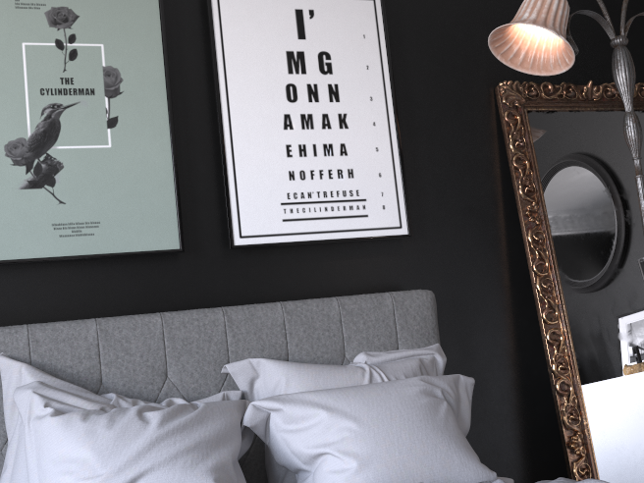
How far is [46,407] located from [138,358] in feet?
1.49

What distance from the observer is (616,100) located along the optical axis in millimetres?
4168

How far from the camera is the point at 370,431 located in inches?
106

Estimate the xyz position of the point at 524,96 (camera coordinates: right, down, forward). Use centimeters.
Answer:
(90, -65, 392)

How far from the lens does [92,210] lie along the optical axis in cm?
314

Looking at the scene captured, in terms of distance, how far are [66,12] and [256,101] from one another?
80cm

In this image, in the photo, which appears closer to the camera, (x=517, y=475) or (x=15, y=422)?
(x=15, y=422)

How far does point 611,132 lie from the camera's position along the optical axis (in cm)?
412

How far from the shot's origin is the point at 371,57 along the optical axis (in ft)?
12.0

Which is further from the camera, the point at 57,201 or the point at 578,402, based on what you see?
the point at 578,402

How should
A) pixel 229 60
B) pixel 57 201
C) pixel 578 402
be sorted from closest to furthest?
1. pixel 57 201
2. pixel 229 60
3. pixel 578 402

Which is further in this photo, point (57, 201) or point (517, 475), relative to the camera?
point (517, 475)

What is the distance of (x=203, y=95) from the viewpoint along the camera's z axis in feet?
11.2

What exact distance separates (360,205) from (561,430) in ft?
4.09

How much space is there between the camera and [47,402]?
2.65 metres

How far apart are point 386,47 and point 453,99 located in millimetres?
396

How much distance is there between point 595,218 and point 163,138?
198cm

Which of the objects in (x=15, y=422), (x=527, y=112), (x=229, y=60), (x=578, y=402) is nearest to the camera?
(x=15, y=422)

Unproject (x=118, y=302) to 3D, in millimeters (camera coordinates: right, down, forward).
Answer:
(-752, 226, 3182)

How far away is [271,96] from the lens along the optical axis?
347 centimetres

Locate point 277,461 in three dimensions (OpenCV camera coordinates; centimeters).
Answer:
(-15, 71, 282)

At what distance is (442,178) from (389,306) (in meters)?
0.69

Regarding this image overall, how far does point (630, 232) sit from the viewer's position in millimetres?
4035
